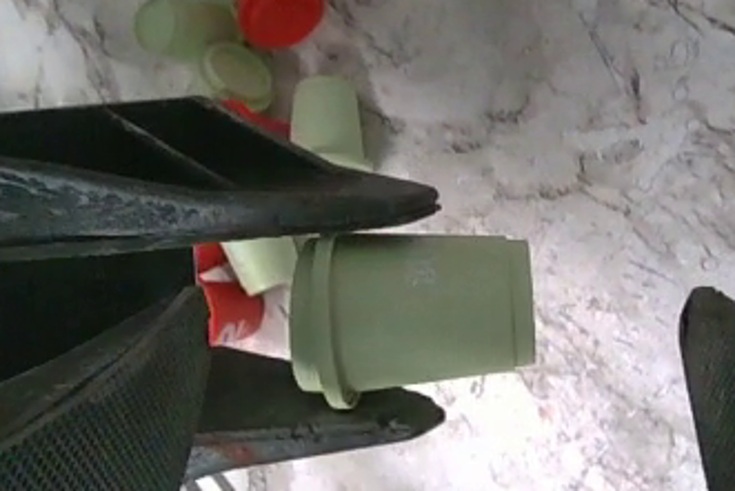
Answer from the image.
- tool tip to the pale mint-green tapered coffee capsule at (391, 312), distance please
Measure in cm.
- About 0.6 centimeters straight-line.
